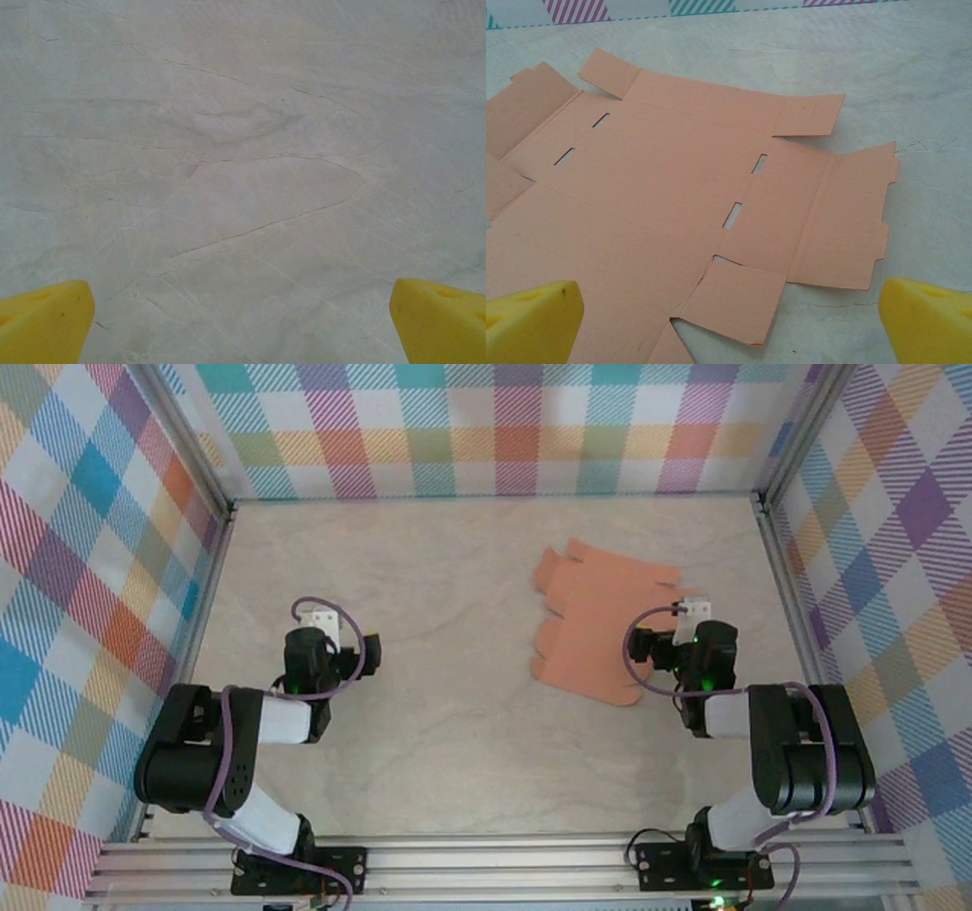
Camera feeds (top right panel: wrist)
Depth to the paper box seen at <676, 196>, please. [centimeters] About 19.8 cm from the camera.
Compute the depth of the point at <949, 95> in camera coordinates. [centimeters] Its depth is about 23.4 cm.
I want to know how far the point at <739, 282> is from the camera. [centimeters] Close to 15.7 cm.
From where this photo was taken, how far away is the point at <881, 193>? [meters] Looks like 0.163 m.
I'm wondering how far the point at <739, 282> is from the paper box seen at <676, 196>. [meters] About 0.072 m.
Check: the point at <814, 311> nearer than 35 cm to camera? Yes.
